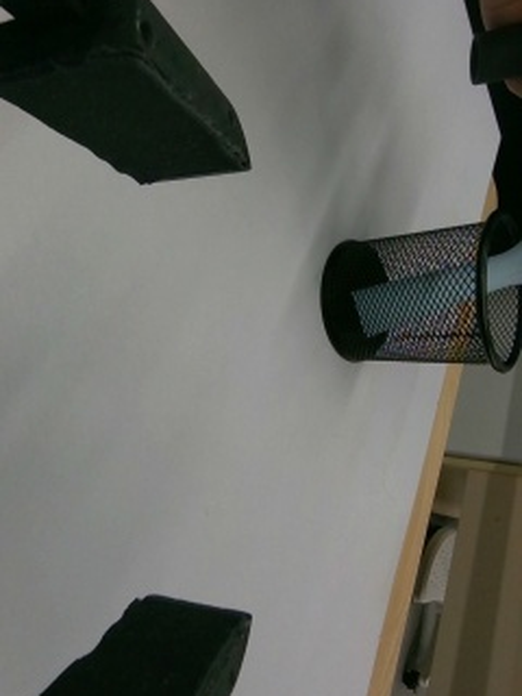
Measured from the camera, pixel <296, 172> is 28 cm away.
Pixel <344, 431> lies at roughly 32 cm from the camera.
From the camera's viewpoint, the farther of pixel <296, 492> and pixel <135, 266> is pixel <296, 492>.
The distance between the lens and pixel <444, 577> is 180 cm.
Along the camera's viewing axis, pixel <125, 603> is 19 cm out.
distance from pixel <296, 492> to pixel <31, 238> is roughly 19 cm
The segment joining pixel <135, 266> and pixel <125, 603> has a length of 14 cm.
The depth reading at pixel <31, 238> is 16 cm.
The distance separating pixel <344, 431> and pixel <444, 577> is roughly 182 cm.
